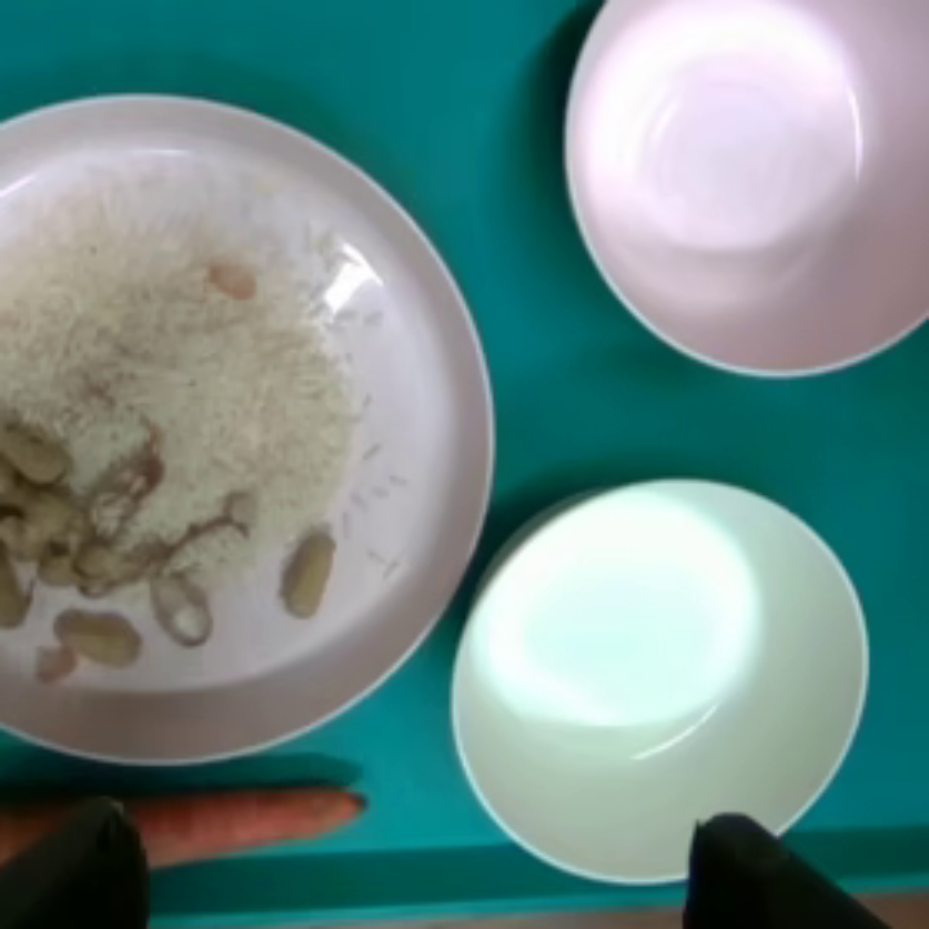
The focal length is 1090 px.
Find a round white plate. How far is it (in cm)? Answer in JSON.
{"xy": [221, 700], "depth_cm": 32.5}
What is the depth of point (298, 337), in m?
0.308
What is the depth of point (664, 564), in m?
0.332
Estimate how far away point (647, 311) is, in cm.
29.8
